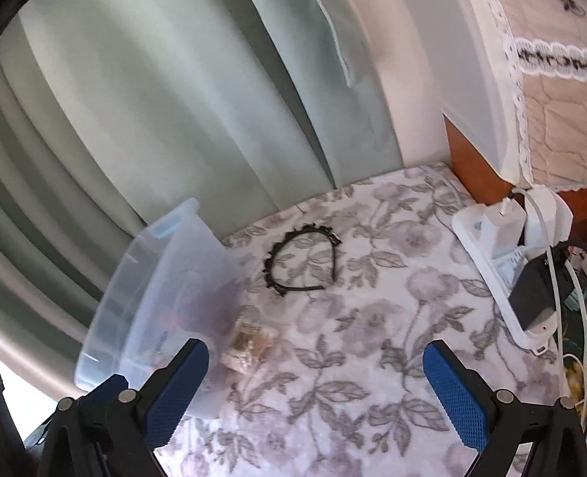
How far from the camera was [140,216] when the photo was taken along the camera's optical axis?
491 millimetres

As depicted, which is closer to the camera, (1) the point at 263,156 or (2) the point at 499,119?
(2) the point at 499,119

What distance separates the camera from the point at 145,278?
440 millimetres

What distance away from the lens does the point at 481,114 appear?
197mm

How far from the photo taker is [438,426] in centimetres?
16.2

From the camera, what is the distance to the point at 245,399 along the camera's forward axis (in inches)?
11.28

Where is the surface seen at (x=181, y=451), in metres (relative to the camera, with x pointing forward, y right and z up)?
(0.264, -0.178, -0.311)

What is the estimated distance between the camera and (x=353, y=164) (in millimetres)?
434

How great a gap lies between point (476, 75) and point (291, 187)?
35.1cm

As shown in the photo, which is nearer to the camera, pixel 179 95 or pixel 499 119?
pixel 499 119

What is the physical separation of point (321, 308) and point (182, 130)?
0.355 meters

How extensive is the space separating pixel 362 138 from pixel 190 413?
0.486m

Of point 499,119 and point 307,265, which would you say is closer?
point 499,119

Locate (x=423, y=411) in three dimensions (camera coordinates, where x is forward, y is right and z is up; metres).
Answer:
(0.180, 0.120, -0.161)

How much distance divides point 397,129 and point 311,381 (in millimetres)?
412

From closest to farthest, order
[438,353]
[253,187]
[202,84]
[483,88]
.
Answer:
[438,353] → [483,88] → [202,84] → [253,187]

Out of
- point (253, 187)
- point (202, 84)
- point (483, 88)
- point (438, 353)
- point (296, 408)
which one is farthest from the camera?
point (253, 187)

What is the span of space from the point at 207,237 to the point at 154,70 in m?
0.289

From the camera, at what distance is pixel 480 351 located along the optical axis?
0.614ft

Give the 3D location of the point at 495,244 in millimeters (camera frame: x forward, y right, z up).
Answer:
(202, 201, -1)

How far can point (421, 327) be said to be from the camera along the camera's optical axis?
241 millimetres

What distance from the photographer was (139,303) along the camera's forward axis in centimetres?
41.2

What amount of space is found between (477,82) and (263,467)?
47.3cm
